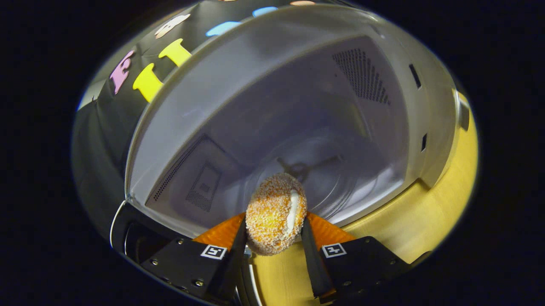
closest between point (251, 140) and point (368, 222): point (368, 222)
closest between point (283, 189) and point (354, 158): point (283, 189)
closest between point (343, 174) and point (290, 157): point (343, 174)
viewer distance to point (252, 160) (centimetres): 32.6
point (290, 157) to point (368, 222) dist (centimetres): 20.8
